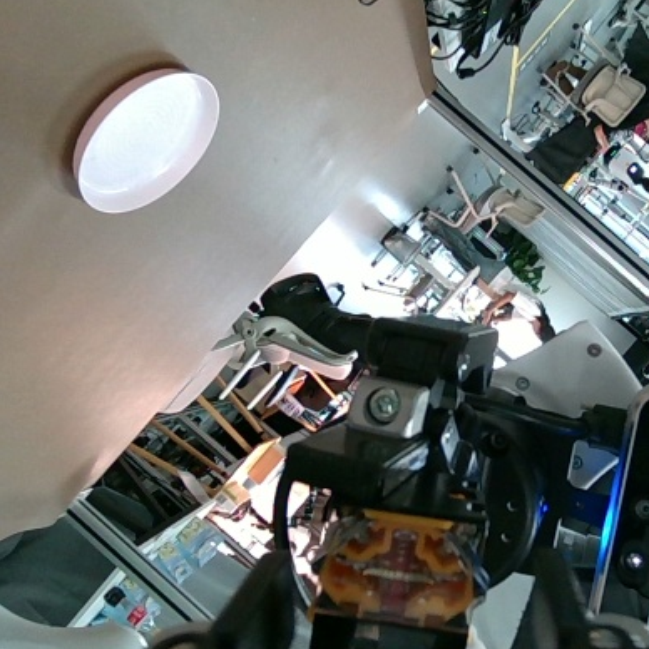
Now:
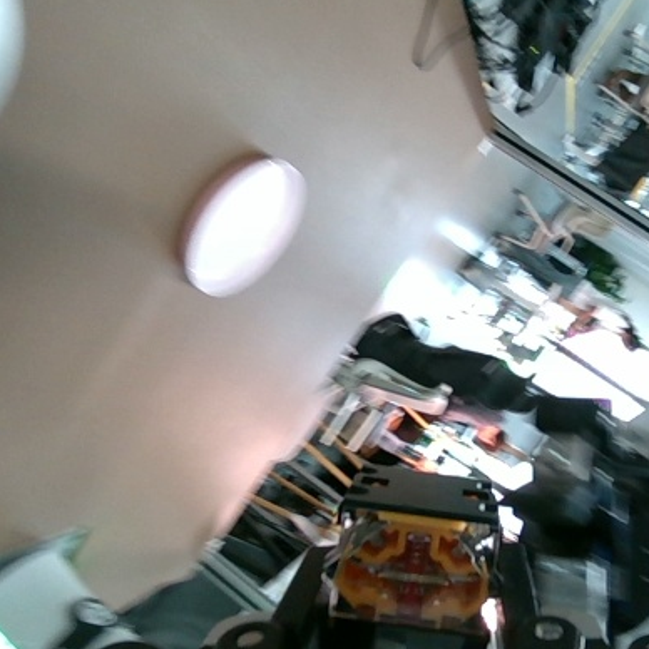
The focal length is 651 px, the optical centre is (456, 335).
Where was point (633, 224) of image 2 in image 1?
[562, 209]
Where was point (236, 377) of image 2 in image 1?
[125, 312]
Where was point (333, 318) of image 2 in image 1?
[240, 265]
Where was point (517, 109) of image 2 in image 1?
[459, 72]
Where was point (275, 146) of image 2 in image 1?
[193, 58]
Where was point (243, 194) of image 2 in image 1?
[149, 104]
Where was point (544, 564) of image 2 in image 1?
hidden
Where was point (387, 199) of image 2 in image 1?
[313, 144]
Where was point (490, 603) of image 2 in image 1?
moved
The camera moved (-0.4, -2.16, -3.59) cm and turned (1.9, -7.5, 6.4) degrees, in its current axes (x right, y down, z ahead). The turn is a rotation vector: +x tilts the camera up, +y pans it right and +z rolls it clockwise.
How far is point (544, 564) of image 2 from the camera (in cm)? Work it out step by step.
In image 1: hidden, so can't triangulate
Depth ≈ 24.5 cm
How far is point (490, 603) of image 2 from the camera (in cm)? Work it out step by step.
In image 1: it moved, so can't triangulate
Depth ≈ 13.8 cm
